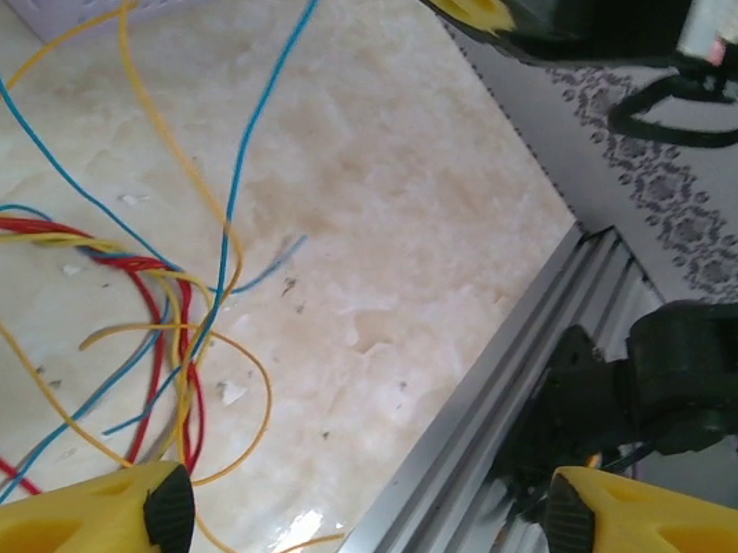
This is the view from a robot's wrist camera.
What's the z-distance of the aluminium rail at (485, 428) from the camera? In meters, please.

0.388 meters

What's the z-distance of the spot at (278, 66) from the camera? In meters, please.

0.403 meters

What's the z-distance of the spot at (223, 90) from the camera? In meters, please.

0.360 meters

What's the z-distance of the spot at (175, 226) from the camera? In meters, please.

0.298 meters

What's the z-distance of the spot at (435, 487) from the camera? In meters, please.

0.337 meters

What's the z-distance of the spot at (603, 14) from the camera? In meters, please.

0.139 meters

